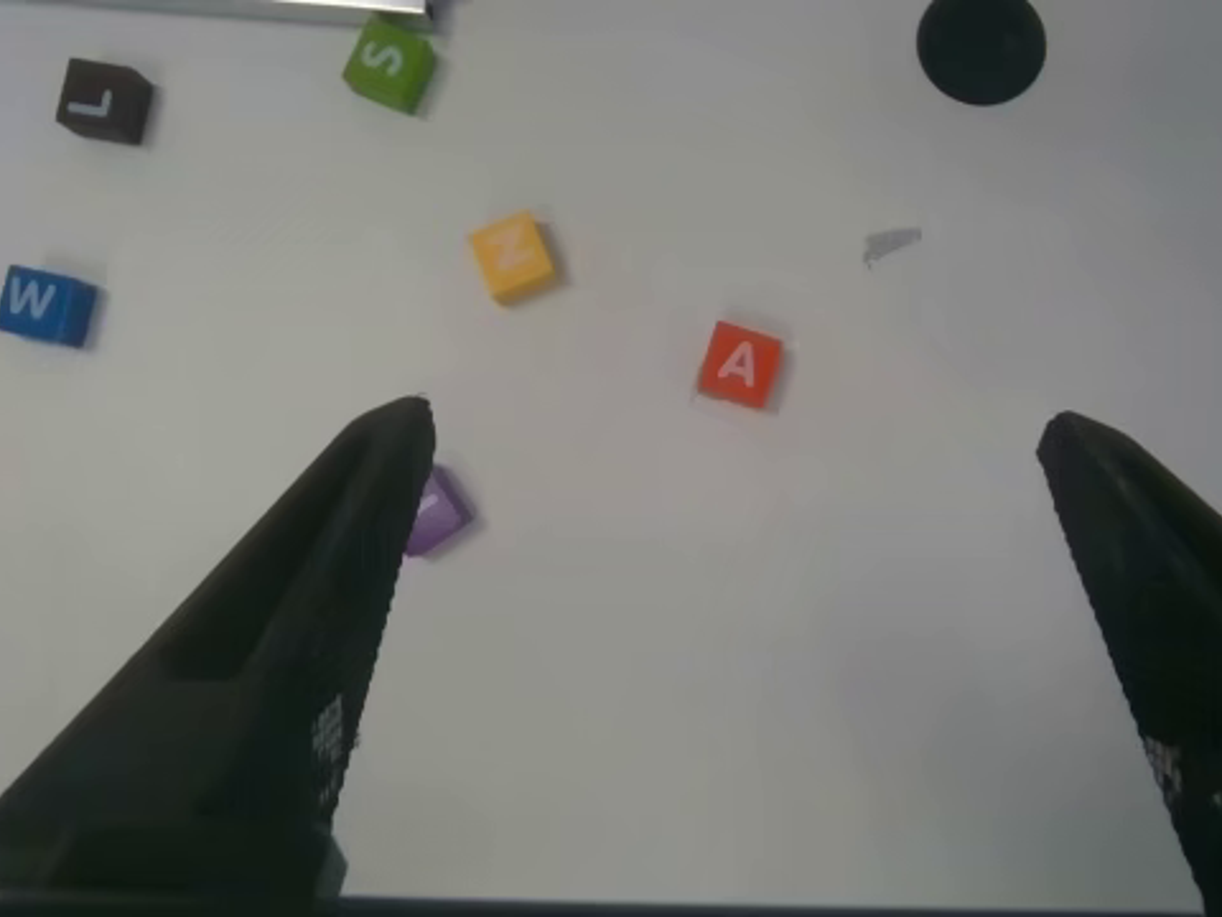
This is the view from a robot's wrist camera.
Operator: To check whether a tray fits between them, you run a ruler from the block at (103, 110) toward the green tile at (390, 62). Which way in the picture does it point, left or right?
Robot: right
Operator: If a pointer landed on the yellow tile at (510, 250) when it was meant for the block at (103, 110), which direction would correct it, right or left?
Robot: left
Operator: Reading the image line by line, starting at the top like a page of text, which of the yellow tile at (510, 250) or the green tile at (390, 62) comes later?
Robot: the yellow tile
